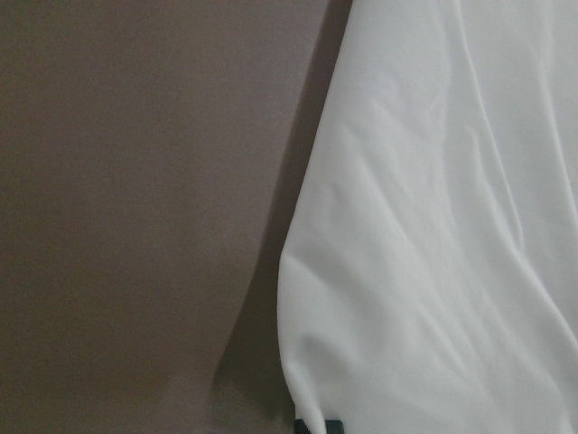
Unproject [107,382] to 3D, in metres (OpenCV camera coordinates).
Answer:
(-0.059, 0.053, 0.136)

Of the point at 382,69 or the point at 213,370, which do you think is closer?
the point at 213,370

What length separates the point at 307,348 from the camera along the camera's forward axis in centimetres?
15.4

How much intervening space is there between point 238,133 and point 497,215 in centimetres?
14.4

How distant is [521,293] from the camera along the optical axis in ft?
0.734

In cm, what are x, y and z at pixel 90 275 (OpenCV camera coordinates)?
(-6.5, 1.8, 13.7)

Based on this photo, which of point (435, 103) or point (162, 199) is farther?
point (435, 103)

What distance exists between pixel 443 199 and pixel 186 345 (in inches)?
5.32

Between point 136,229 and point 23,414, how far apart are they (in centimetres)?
6.5

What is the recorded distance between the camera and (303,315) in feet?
0.512

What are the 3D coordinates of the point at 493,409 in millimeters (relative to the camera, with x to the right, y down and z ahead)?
(102, 95, 209)

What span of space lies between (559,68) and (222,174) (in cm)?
23.2

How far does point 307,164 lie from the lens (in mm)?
176

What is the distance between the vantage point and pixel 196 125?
0.156 meters

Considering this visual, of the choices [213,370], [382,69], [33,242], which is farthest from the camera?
[382,69]

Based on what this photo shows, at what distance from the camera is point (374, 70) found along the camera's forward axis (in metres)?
0.187

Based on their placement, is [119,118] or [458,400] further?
[458,400]

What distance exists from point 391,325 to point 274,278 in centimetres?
5.3

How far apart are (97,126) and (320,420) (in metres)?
0.128

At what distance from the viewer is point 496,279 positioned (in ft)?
0.712

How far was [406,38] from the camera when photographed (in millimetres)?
196

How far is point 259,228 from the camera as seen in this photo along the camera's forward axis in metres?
0.164

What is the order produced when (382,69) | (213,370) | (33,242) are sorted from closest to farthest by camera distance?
1. (33,242)
2. (213,370)
3. (382,69)
